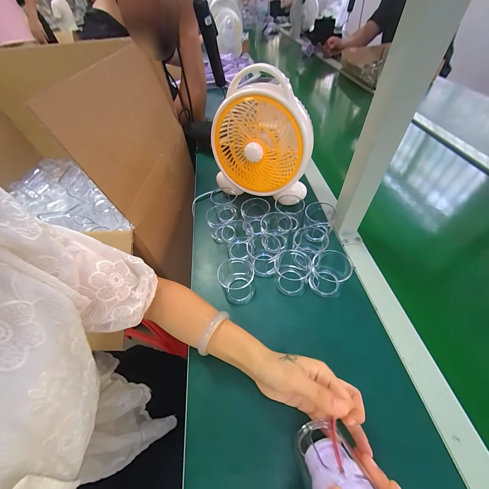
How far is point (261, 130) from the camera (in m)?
0.403
